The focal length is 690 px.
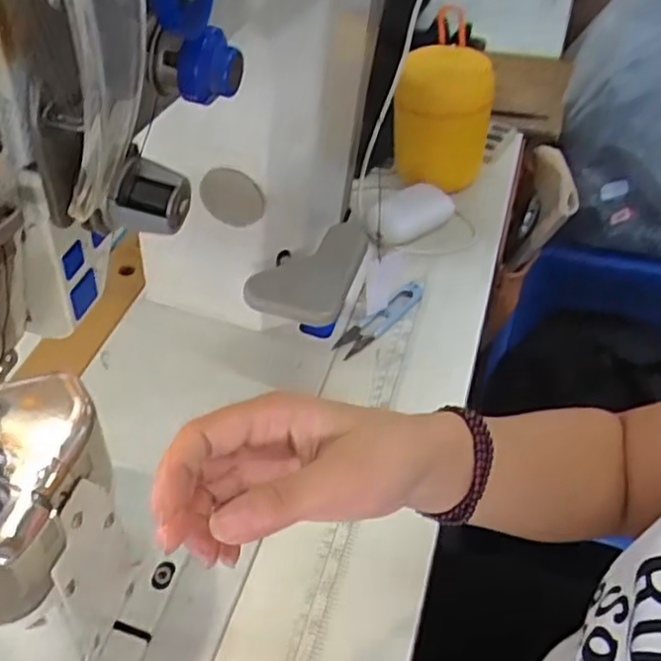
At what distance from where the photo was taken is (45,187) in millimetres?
192

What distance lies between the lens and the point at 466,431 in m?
0.334

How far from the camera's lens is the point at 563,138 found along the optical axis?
0.793 meters

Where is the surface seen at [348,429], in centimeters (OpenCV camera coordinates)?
(0.8, 4.1, 28.8)

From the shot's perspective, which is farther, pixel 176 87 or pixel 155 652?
pixel 155 652

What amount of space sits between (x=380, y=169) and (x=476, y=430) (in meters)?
0.464

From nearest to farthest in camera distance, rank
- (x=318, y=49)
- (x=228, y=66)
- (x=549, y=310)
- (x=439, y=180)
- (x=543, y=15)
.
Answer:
(x=228, y=66) < (x=318, y=49) < (x=439, y=180) < (x=549, y=310) < (x=543, y=15)

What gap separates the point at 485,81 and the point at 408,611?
477 millimetres

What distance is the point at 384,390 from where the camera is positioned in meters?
0.555

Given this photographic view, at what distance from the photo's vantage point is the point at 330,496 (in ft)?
0.881

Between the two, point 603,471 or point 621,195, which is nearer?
point 603,471

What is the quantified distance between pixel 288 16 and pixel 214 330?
0.257m

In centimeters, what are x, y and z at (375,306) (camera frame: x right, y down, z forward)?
(3.9, -2.1, 60.1)

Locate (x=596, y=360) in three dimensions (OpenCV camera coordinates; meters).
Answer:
(0.242, 0.027, 0.630)

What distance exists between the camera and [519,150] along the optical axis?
2.586ft

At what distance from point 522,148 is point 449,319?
290 millimetres

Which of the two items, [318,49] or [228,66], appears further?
[318,49]

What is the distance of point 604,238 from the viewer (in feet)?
2.819

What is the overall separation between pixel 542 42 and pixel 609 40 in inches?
10.76

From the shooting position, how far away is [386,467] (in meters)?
0.280

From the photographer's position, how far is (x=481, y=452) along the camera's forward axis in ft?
1.112

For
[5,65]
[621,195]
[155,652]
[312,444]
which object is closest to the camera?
[5,65]

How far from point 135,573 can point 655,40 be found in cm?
71.7
